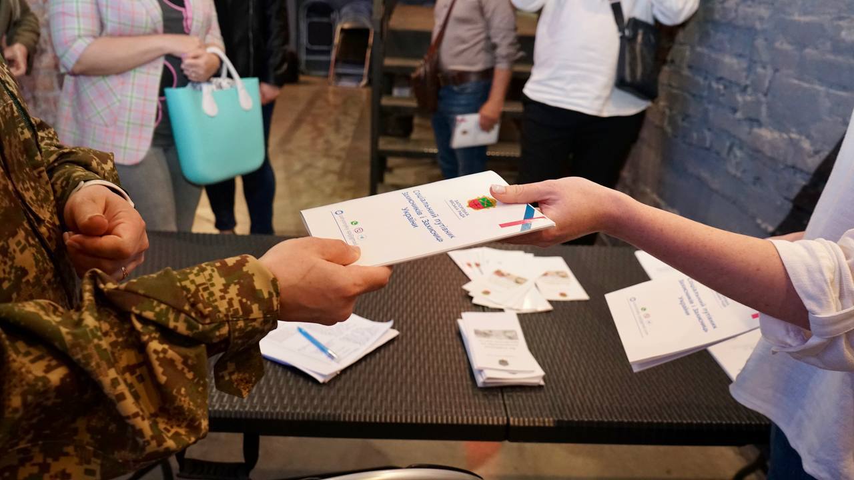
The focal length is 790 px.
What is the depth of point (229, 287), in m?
0.84
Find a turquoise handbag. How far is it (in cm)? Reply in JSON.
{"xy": [218, 125], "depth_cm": 197.4}
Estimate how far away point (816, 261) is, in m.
0.93
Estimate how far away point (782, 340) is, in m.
0.98
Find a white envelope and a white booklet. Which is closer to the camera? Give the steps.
White envelope: at (472, 133), depth ≈ 263.7 cm
White booklet: at (424, 219), depth ≈ 105.8 cm
Depths: 105.8 < 263.7
Answer: white booklet
